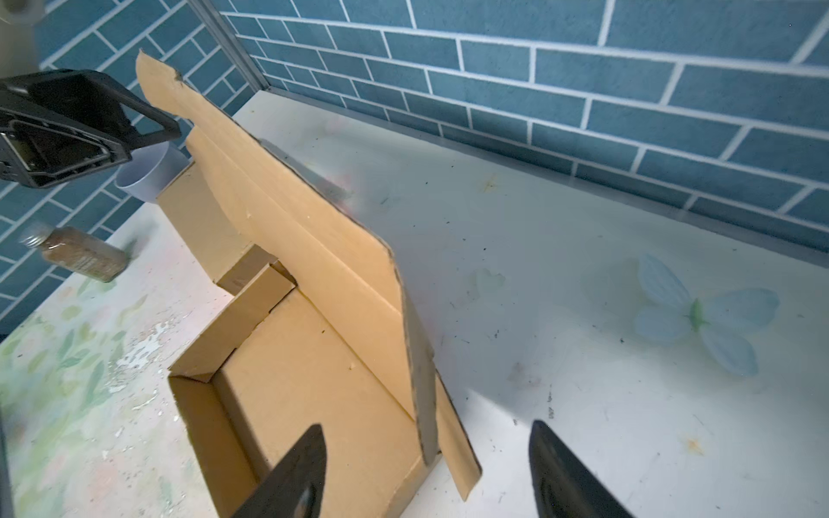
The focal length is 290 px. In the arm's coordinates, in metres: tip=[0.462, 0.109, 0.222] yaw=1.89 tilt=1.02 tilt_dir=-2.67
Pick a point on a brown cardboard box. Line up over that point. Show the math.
Brown cardboard box: pixel (317, 351)
Spot straight below the gripper: (473, 449)
Gap right in the picture ≈ -0.177 m
Gap up in the picture ≈ 0.098 m
Picture right, in the arm's axes = (cos(yaw), sin(yaw)) = (cos(1.89), sin(1.89)) = (-0.314, 0.949)
Picture up, in the arm's axes = (-sin(yaw), cos(yaw)) = (-0.949, -0.314)
Move = gap right × picture right + gap up × picture up = -0.177 × (-0.314, 0.949) + 0.098 × (-0.949, -0.314) = (-0.037, -0.199) m
New position = tip + move = (0.462, 0.109) + (-0.037, -0.199) = (0.425, -0.090) m
Distance to move = √((-0.037)² + (-0.199)²) = 0.202 m
Lined up already (within 0.02 m)? 0.202 ≥ 0.02, so no
